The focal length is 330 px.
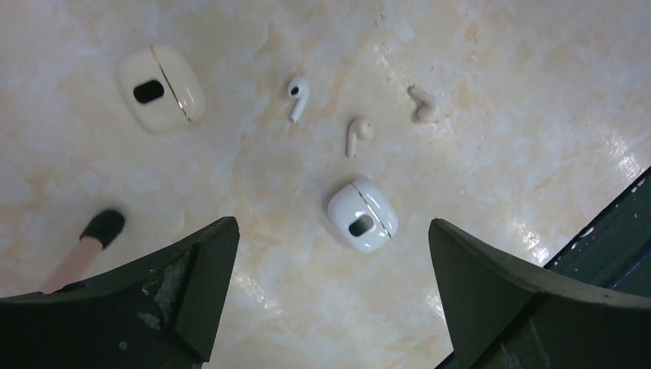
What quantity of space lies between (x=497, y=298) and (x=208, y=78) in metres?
0.222

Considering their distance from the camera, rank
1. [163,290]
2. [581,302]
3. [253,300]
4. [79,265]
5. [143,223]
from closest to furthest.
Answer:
[581,302] → [163,290] → [79,265] → [143,223] → [253,300]

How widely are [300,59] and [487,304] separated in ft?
0.673

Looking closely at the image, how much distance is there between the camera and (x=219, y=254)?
127 mm

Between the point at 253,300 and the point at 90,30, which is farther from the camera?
the point at 253,300

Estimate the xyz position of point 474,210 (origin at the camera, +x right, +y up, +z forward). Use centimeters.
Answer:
(12.4, -2.2, 28.6)

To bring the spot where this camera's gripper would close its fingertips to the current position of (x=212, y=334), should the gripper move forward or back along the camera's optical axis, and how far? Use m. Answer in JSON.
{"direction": "back", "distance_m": 0.028}

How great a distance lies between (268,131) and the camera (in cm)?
24.6

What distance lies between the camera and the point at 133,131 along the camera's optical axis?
0.231m

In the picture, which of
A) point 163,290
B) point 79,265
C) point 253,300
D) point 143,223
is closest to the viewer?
point 163,290

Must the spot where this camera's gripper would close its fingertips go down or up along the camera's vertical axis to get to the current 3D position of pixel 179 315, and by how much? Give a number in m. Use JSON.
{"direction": "down", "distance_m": 0.019}

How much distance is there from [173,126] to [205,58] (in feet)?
0.174

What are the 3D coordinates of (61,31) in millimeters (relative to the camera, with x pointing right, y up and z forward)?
(-176, 100, 213)

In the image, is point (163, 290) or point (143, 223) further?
point (143, 223)

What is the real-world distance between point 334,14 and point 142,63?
0.133 metres

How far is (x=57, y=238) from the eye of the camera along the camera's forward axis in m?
0.235

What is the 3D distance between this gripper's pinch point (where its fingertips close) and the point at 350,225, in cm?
9.8

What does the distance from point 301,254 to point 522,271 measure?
19.9cm

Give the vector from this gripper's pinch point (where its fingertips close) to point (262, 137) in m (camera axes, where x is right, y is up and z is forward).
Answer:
(-0.051, 0.054, 0.097)

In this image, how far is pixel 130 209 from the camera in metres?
0.240

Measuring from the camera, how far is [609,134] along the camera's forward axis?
29.5 cm

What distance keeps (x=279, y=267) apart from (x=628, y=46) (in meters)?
0.350

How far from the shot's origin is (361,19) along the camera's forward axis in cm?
24.2

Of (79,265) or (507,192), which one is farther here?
(507,192)

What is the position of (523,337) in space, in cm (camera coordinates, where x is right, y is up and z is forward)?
(4.3, -3.4, 7.3)

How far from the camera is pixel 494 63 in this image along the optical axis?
26.5 cm

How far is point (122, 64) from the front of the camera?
214mm
